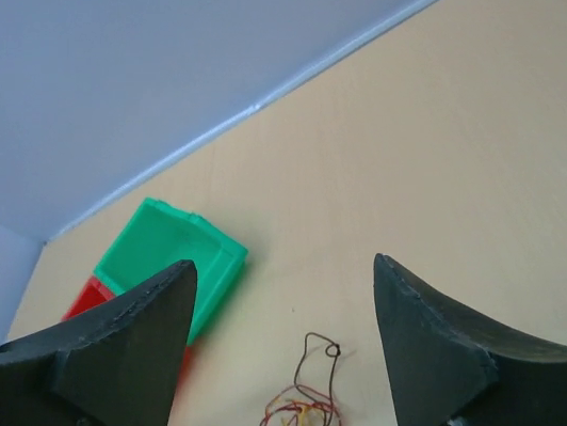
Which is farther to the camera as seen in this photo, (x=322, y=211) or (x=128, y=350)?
(x=322, y=211)

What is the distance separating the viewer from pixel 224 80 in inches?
26.78

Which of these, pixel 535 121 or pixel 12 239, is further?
pixel 12 239

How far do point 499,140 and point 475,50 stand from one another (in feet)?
0.46

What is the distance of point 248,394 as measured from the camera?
0.40 m

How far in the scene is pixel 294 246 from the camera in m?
0.47

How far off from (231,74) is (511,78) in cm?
41.5

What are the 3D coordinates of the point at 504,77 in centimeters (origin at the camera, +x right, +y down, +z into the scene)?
(22.2, -13.6, 41.1)

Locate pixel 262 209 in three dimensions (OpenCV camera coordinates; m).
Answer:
(-0.026, -0.004, 0.535)

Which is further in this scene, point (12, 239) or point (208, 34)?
point (12, 239)

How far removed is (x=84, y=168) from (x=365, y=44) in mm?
568

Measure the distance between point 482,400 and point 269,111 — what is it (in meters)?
0.63

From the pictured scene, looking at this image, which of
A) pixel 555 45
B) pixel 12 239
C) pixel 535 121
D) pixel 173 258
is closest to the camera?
pixel 535 121

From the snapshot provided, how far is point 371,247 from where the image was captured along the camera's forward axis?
40.2 cm

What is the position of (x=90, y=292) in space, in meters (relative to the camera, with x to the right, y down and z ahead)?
(-0.243, 0.099, 0.535)

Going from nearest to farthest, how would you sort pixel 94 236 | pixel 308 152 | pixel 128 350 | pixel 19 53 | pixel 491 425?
pixel 491 425 < pixel 128 350 < pixel 308 152 < pixel 19 53 < pixel 94 236

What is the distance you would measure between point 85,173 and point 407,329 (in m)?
0.85

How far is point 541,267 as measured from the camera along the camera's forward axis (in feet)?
0.98

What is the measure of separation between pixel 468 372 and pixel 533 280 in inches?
10.91

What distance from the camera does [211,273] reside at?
45.9cm

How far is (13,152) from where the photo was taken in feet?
2.58

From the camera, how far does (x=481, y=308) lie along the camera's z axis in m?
0.31

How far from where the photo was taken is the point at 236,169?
0.63m
